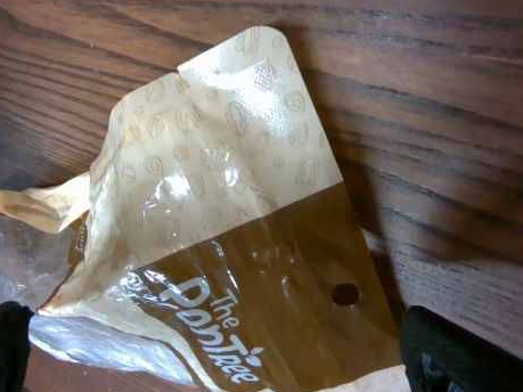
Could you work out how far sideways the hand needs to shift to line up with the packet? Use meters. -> left: 0.011 m
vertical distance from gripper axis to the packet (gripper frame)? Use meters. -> up: 0.009 m
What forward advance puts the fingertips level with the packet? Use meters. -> 0.015 m
